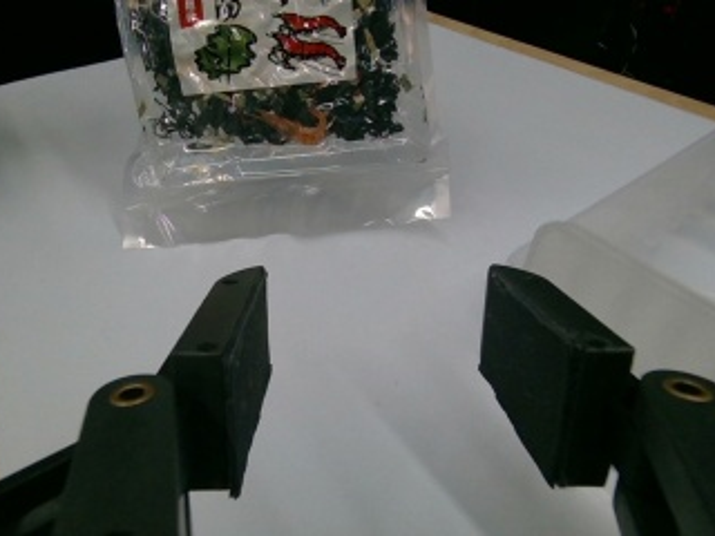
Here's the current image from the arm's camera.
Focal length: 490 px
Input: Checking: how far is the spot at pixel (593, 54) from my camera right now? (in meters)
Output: 1.517
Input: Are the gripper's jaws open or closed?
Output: Open, with nothing between them
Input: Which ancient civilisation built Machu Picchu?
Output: The Inca
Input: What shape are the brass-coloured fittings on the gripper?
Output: They are small round rings with a hole in the middle.
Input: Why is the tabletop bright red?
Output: It isn't red; it's white or pale grey.
